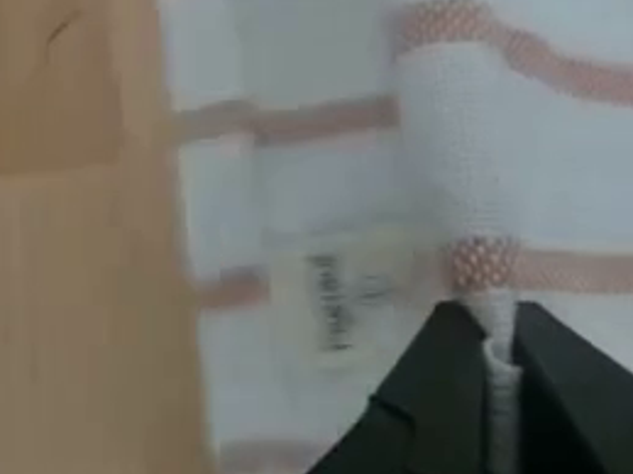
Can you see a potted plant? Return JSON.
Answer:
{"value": false}
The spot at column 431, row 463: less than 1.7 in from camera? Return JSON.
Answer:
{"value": false}
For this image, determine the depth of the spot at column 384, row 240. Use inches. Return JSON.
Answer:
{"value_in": 6.3}
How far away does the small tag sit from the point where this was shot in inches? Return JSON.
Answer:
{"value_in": 6.3}
